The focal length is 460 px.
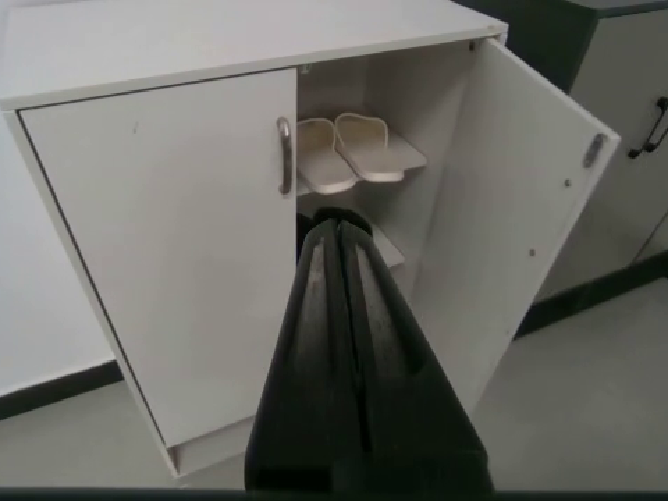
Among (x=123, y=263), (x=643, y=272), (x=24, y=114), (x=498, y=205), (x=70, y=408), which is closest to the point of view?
(x=24, y=114)

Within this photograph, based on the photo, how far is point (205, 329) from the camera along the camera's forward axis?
0.583m

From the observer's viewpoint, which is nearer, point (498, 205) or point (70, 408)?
point (498, 205)

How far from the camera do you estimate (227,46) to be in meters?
0.416

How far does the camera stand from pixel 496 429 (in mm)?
990

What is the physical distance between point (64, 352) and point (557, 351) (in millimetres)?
1114

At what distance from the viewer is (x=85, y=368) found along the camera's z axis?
2.984 ft

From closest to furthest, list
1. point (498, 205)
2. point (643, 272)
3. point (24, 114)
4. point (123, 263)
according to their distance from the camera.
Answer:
point (24, 114), point (123, 263), point (498, 205), point (643, 272)

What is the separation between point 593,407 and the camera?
1.056 meters

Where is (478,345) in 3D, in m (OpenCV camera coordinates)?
(0.229, 0.152, 0.743)

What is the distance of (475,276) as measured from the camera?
0.690 metres

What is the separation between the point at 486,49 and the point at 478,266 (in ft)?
0.967

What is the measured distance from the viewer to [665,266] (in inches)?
52.62

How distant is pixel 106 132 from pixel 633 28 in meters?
0.653

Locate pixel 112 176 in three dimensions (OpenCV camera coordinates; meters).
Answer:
(-0.199, -0.067, 0.395)

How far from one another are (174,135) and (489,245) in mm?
442

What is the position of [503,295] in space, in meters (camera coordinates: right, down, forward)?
(0.234, 0.063, 0.652)

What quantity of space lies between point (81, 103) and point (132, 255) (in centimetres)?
16.3

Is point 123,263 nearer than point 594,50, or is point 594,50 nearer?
point 123,263

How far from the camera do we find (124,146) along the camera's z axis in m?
0.386

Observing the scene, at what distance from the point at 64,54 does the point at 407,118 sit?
484mm

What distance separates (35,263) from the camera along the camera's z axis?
2.353 feet

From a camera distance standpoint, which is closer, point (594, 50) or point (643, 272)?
point (594, 50)
